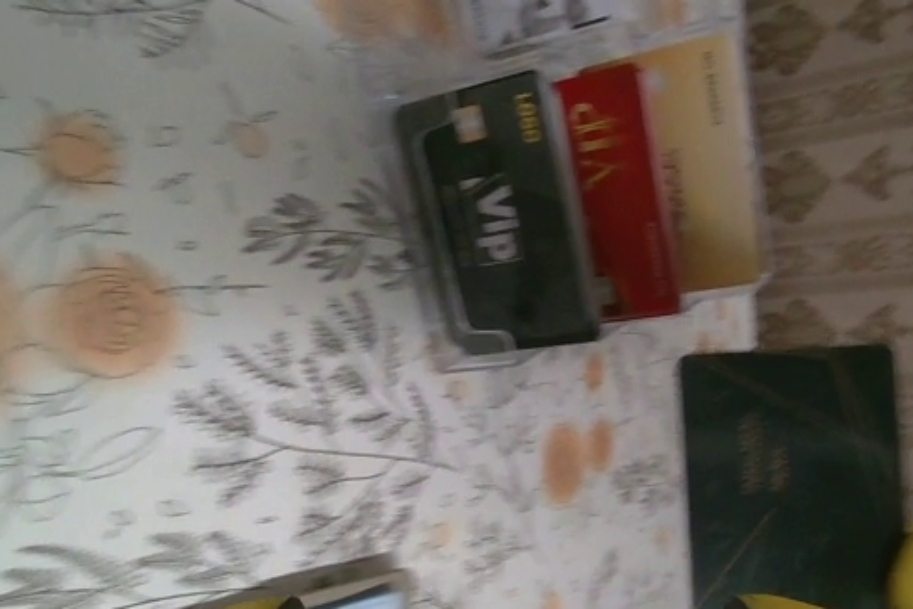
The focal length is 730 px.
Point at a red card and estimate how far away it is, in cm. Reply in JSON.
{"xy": [624, 188], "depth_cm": 25.0}
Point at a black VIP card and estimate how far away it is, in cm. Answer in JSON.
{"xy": [503, 216], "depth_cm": 24.5}
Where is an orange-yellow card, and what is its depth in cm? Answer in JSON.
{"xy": [707, 160], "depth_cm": 25.9}
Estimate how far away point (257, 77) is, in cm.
20.5
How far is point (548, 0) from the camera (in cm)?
23.7
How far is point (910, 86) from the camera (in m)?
0.62
